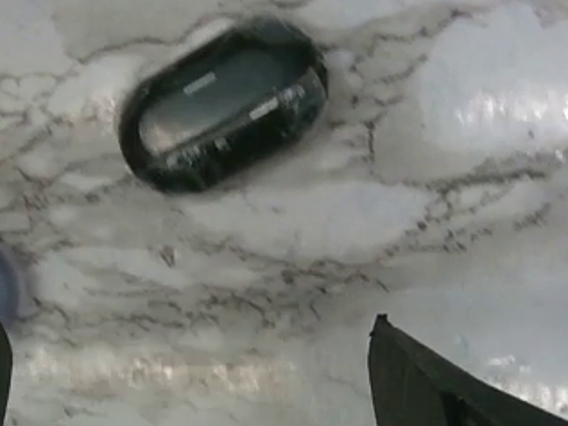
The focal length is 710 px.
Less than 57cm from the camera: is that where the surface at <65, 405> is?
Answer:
yes
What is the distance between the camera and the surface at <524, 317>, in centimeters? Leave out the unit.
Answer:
22.0
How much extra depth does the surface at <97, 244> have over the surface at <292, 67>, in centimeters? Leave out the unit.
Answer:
3.9
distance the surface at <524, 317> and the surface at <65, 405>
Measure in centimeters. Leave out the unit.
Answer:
15.9
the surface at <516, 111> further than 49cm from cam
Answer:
no
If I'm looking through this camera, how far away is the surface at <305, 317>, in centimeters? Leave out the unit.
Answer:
23.0
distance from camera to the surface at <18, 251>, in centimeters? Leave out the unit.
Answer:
24.4
